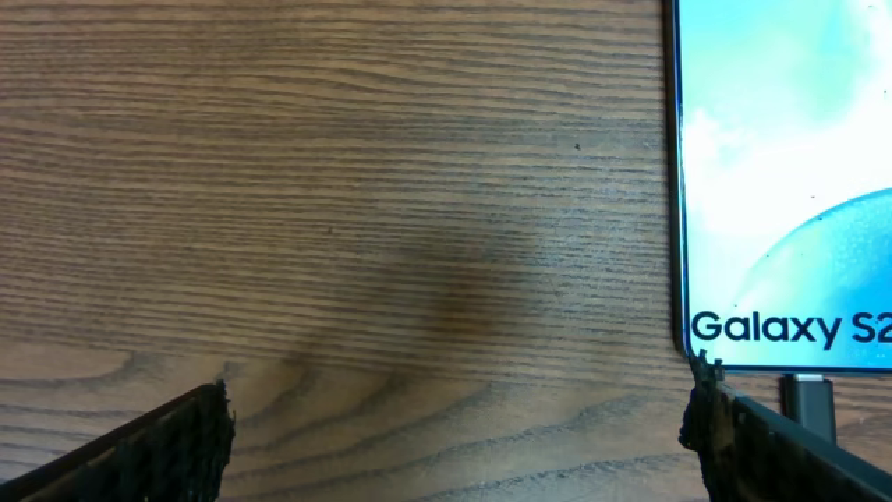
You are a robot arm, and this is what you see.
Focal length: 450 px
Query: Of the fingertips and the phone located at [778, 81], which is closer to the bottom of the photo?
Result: The fingertips are closer to the bottom edge than the phone located at [778, 81].
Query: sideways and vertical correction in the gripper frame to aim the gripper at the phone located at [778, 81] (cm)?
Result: Move 10.6 centimetres to the right and 5.8 centimetres up.
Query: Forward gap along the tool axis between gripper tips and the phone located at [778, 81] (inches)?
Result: 3.2 inches ahead.
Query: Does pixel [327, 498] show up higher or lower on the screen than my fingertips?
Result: Pixel [327, 498] is lower in the shot.
